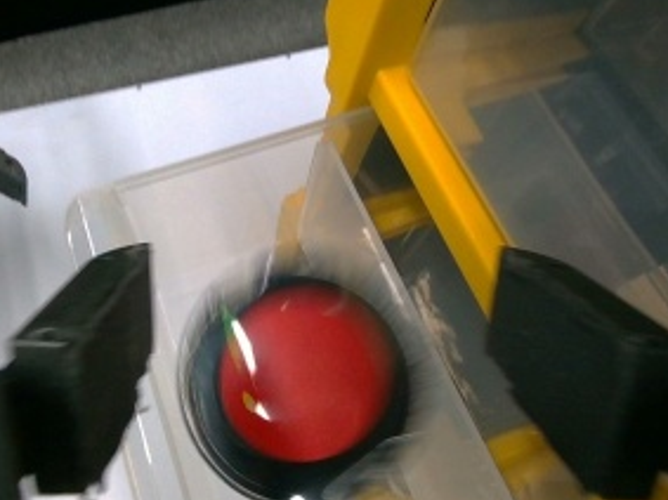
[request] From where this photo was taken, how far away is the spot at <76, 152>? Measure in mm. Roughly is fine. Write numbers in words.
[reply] three hundred fifty millimetres
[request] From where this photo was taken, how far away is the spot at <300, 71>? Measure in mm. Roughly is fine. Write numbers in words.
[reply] four hundred nineteen millimetres
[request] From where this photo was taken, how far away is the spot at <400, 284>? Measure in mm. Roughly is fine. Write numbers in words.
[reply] one hundred thirty-six millimetres
